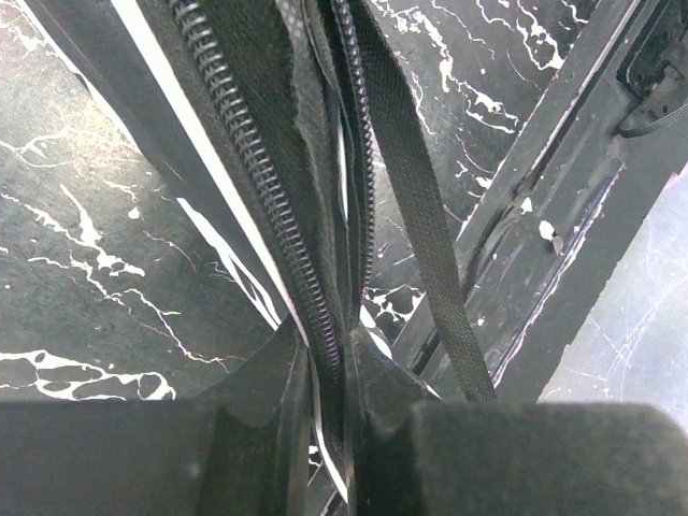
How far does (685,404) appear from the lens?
1.594ft

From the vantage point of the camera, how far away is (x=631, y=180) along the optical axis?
39.7 centimetres

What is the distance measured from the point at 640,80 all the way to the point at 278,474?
0.432m

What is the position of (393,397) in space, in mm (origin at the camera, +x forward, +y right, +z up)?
(80, 8, -24)

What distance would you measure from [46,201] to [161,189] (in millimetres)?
59

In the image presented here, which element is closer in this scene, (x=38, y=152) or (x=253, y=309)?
(x=38, y=152)

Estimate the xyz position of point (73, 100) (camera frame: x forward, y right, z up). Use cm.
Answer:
(24.1, -14.3, 8.3)

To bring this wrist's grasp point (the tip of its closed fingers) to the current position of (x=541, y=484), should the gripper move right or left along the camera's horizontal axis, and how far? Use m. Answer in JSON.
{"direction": "right", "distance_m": 0.019}

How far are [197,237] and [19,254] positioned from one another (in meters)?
0.093

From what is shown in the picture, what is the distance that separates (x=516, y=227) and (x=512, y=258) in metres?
0.025

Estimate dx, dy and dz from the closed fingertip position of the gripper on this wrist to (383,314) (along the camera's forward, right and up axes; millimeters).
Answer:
(184, 33, -21)

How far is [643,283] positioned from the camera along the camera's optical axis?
0.428 m

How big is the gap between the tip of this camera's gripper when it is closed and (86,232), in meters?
0.176

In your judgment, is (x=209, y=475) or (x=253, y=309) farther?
(x=253, y=309)

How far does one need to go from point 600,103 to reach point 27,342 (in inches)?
17.05

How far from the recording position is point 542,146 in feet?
1.186

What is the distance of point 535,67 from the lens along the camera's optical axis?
34.2 centimetres

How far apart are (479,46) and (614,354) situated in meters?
0.301

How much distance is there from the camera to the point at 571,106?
1.193ft

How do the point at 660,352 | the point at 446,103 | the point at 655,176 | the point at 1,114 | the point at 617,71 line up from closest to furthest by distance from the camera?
the point at 1,114
the point at 446,103
the point at 617,71
the point at 655,176
the point at 660,352

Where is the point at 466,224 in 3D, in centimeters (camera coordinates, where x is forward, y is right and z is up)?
(34.6, 9.0, 2.5)

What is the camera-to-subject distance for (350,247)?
0.362 feet

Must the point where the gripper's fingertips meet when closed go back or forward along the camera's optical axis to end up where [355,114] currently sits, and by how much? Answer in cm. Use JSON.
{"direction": "back", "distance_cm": 5.1}

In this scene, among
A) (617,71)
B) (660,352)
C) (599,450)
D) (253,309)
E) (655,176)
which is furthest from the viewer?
(660,352)

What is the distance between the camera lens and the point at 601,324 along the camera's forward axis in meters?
0.417

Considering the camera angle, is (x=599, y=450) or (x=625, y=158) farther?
(x=625, y=158)

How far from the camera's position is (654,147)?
1.312 ft
